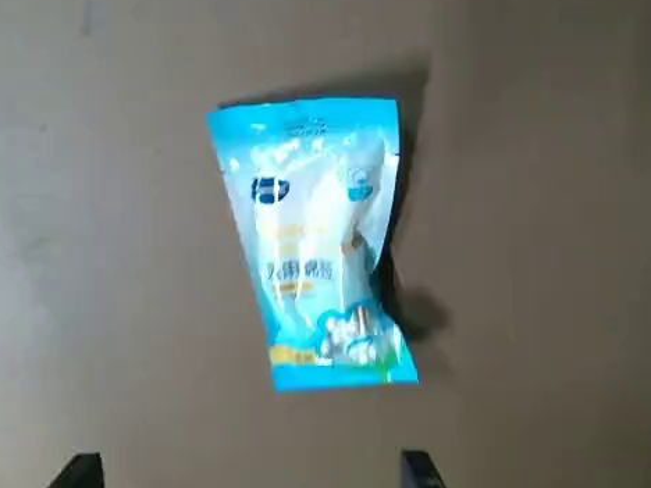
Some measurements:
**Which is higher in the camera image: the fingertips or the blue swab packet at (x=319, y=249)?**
the blue swab packet at (x=319, y=249)

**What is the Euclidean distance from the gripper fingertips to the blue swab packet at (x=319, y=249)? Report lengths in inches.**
5.9 inches

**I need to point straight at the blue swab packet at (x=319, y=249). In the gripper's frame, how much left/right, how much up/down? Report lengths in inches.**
1.0 inches right / 2.0 inches up

